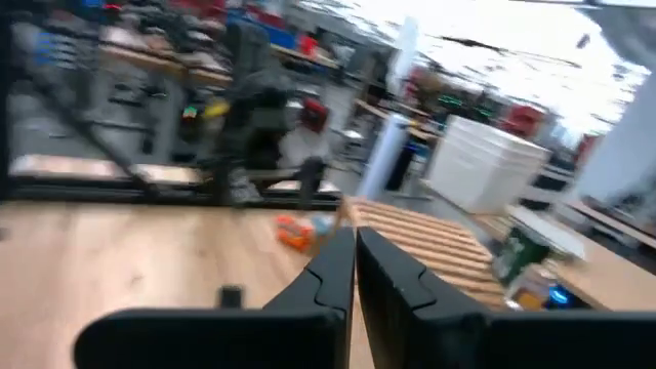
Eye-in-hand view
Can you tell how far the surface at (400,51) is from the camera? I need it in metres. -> 4.23
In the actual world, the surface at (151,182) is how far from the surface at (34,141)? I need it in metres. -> 2.22
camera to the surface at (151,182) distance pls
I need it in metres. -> 0.65
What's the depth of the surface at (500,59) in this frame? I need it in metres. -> 4.02
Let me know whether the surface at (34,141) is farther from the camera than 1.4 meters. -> Yes
